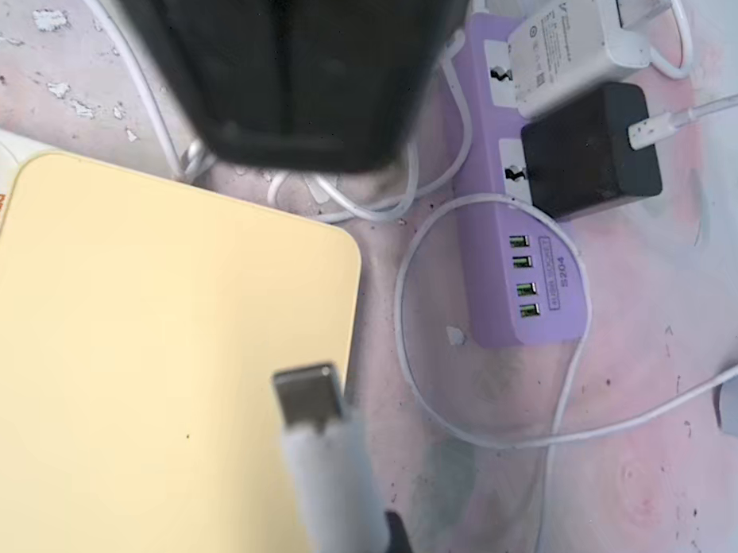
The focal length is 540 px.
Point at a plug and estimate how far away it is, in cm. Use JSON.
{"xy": [307, 392], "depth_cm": 8.4}
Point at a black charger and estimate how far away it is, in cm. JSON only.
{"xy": [593, 150], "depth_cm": 23.6}
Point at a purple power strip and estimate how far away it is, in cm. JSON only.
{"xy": [521, 265], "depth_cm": 26.6}
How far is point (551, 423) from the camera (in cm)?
29.2
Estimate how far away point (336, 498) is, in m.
0.080
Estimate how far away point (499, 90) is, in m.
0.273
